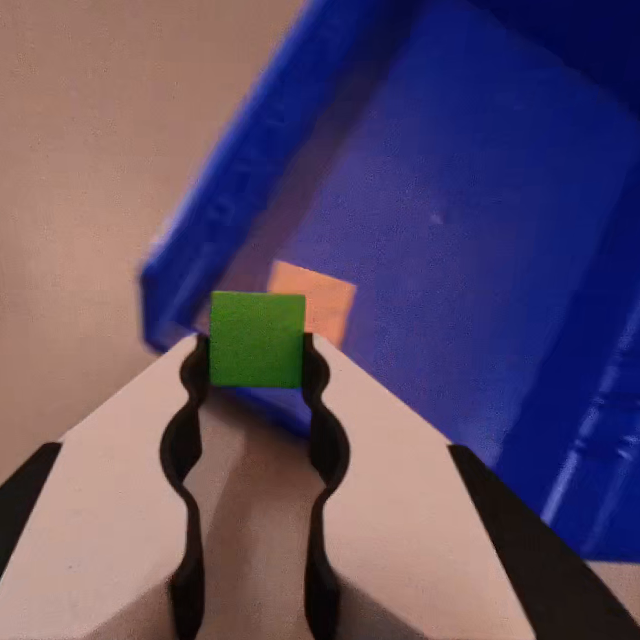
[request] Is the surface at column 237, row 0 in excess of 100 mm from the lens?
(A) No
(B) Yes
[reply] (B) Yes
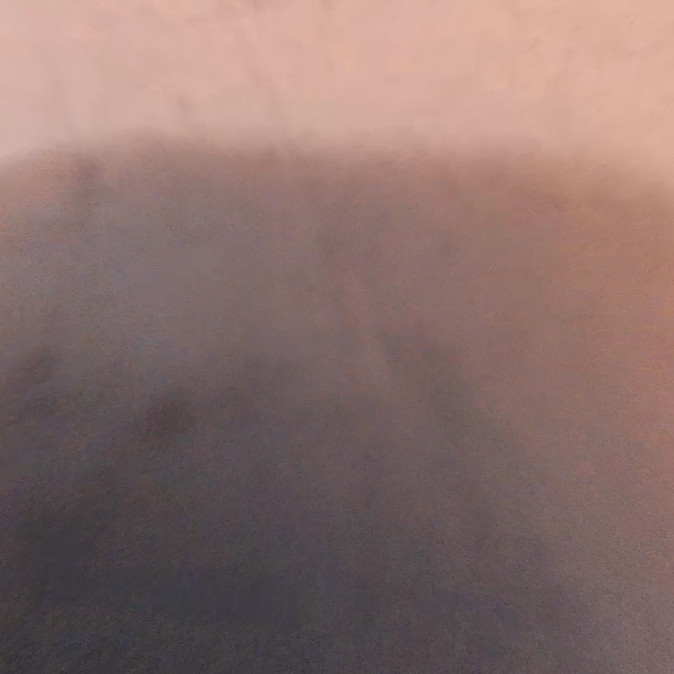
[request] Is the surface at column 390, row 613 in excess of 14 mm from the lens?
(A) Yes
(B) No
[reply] (A) Yes
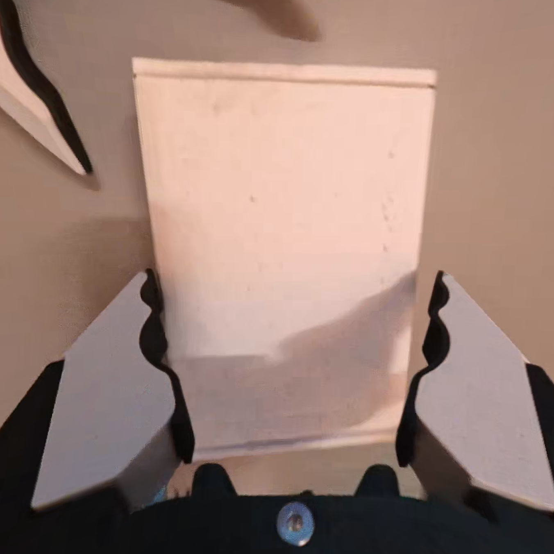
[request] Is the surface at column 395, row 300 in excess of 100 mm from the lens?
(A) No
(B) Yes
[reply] (B) Yes
